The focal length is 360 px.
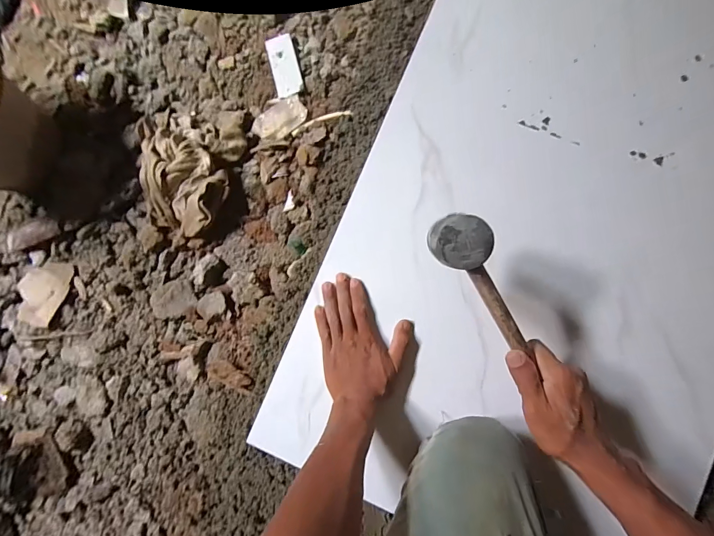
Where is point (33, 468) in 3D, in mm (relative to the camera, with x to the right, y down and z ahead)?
(-529, 328, 583)

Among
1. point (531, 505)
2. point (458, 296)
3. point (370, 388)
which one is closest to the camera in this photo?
point (531, 505)

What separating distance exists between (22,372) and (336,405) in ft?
1.88

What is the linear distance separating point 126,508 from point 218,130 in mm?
648

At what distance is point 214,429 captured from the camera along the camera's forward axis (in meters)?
0.59

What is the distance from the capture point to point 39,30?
0.66 meters

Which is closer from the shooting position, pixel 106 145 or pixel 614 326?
pixel 614 326

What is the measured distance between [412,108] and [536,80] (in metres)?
0.19

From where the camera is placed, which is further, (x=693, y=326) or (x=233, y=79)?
(x=233, y=79)

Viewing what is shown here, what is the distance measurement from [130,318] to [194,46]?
1.608 ft

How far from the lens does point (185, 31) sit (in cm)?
63.4

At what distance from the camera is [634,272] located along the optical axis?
503 millimetres

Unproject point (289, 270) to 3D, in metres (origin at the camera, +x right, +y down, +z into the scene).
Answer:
(-0.114, 0.005, 0.600)

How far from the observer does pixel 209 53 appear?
2.075ft

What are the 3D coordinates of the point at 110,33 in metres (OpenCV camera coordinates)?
(-0.455, -0.431, 0.658)

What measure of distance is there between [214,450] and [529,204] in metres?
0.64

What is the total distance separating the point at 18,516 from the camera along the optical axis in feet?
1.96

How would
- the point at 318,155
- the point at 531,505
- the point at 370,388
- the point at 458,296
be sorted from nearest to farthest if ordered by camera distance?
the point at 531,505 < the point at 370,388 < the point at 458,296 < the point at 318,155

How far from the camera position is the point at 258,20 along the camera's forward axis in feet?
2.09

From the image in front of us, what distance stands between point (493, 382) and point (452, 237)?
28.7cm

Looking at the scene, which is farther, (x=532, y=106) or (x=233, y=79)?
(x=233, y=79)

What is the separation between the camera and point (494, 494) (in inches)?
14.85

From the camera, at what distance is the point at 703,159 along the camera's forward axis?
1.670 ft
